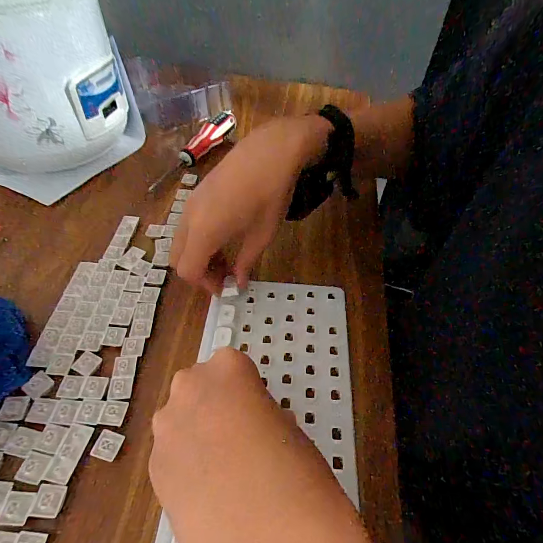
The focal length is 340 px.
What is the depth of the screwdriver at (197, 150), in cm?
45.8
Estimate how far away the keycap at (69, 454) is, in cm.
23.7
